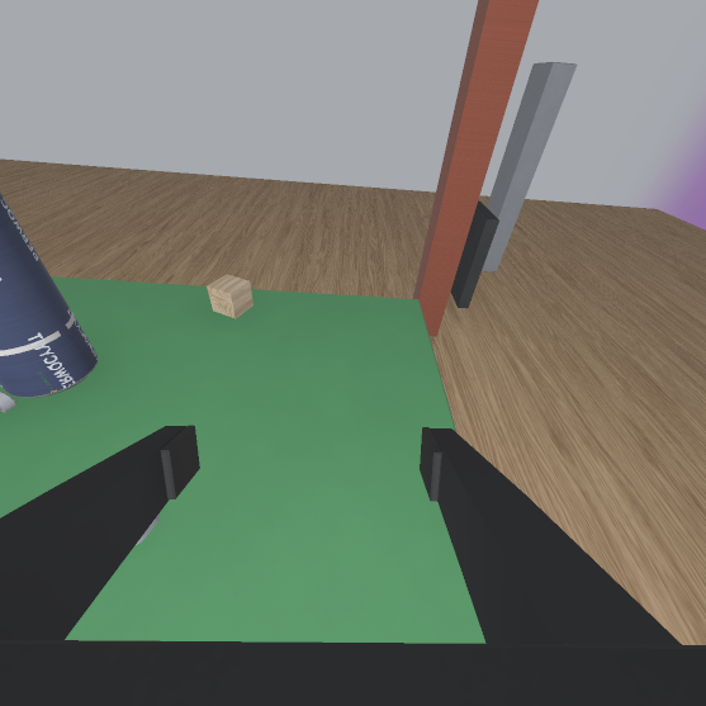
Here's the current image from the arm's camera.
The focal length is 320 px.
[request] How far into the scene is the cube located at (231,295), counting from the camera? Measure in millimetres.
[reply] About 278mm.
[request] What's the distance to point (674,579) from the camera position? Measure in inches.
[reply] Roughly 38.3in from the viewpoint.
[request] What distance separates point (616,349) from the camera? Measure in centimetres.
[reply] That's 185.2cm.
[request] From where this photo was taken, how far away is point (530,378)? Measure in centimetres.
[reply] It's about 161.2cm away.
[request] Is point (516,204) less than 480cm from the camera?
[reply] yes
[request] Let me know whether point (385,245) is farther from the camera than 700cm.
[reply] no
